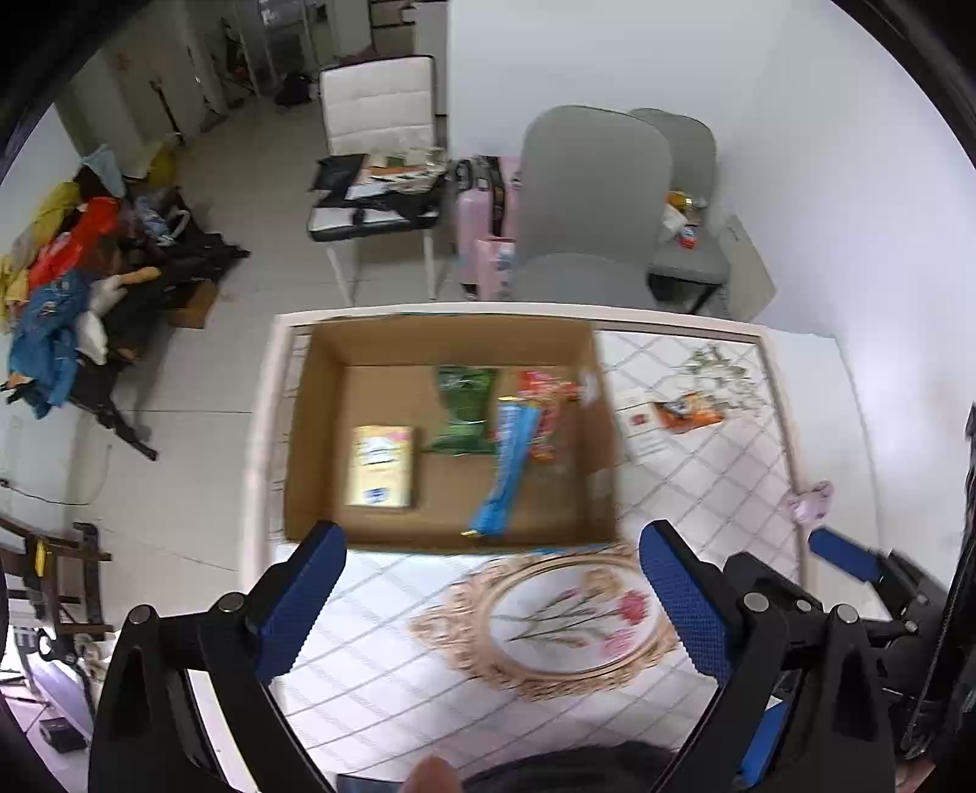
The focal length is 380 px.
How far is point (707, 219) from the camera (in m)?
1.113
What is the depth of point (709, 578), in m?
0.075
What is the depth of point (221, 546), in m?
1.033
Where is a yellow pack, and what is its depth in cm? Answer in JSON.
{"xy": [382, 467], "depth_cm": 39.9}
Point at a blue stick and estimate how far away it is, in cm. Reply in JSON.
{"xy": [510, 470], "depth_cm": 41.5}
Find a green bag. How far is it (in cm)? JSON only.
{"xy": [464, 415], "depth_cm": 43.0}
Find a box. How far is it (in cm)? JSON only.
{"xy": [318, 427], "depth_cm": 41.7}
